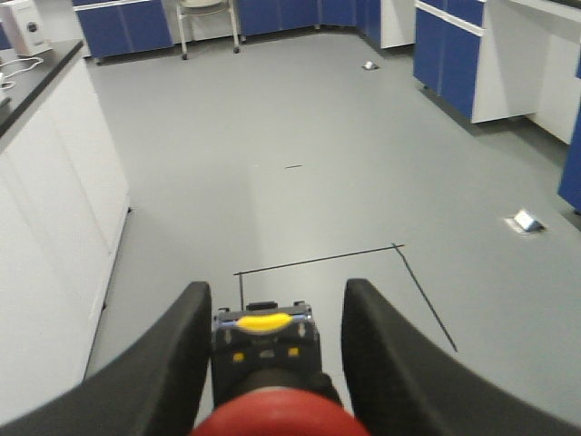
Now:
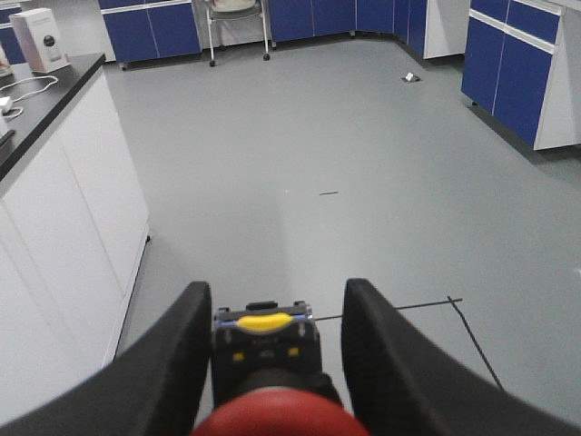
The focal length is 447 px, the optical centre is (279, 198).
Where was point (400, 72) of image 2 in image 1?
[361, 61]
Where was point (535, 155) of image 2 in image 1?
[475, 129]
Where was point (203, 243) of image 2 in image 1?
[179, 213]
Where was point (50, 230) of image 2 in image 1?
[44, 184]
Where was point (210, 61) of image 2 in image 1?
[182, 54]
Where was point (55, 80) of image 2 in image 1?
[40, 60]
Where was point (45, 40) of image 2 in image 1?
[29, 26]
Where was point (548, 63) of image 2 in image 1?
[478, 44]
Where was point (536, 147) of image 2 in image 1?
[473, 120]
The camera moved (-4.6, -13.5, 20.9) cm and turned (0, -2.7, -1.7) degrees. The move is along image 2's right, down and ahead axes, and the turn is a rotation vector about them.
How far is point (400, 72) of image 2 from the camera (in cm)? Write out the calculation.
Same point in image 1: (361, 61)
Lens distortion: small
Without the rotation = (361, 61) rotated by (0, 2.7, 1.7) degrees = (387, 62)
Parallax in x = 387 − 400 = -13 px
Pixels from centre = 387 − 279 = 108 px
Depth = (focal length × move right − pixels from centre × move ahead) ÷ parallax = (447 × (-4.6) − 108 × 20.9) ÷ (-13) = (-2056.2 − 2257.2) ÷ (-13) = -4313.4 ÷ (-13) = 331.8 cm
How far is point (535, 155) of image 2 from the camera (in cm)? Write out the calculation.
Same point in image 1: (475, 129)
Lens distortion: small
Without the rotation = (475, 129) rotated by (0, 2.7, 1.7) degrees = (503, 134)
Parallax in x = 503 − 535 = -32 px
Pixels from centre = 503 − 279 = 224 px
Depth = (focal length × move right − pixels from centre × move ahead) ÷ parallax = (447 × (-4.6) − 224 × 20.9) ÷ (-32) = (-2056.2 − 4681.6) ÷ (-32) = -6737.8 ÷ (-32) = 210.6 cm
